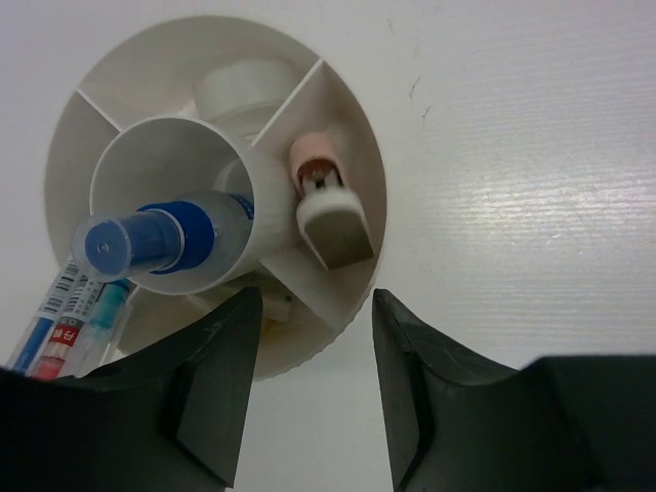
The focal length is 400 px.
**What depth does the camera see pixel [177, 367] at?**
Around 75 millimetres.

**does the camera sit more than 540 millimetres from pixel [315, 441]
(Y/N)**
N.

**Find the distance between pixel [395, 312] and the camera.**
Around 113 millimetres.

